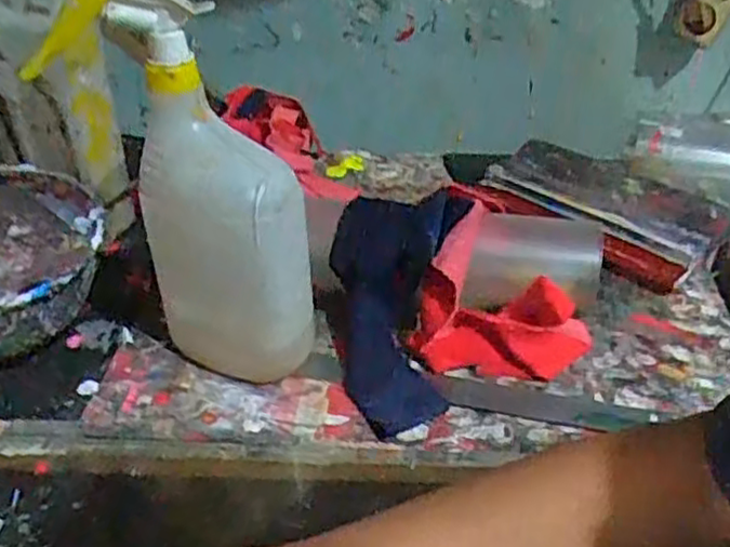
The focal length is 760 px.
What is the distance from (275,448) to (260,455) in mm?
10

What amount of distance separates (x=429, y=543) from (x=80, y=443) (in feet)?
0.81

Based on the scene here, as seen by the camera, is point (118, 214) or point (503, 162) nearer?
point (118, 214)

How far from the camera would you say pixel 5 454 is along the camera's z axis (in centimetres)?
48.3

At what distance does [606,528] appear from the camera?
1.136ft

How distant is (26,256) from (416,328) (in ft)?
0.84

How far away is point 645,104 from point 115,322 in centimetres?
93.1

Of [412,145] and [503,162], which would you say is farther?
[412,145]

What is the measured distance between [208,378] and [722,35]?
1060 millimetres

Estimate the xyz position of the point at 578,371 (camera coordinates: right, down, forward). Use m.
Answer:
(0.147, 0.068, 0.517)

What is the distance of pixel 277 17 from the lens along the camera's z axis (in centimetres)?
88.0

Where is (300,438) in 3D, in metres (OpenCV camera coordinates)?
(-0.041, 0.104, 0.481)

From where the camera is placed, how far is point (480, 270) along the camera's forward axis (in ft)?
1.86

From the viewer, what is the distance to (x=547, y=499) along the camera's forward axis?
359 mm

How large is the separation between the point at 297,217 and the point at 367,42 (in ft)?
1.68

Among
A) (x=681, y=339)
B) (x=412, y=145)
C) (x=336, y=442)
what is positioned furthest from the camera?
(x=412, y=145)

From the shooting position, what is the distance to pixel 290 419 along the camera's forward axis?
49.2 centimetres

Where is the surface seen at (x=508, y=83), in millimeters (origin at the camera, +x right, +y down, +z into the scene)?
(195, -257, 1022)

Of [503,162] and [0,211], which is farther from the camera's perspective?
[503,162]

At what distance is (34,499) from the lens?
1.555 feet

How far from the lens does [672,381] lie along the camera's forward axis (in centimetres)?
51.0

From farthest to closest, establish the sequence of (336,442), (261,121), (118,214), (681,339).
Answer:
(261,121)
(118,214)
(681,339)
(336,442)

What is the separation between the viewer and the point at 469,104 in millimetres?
1074
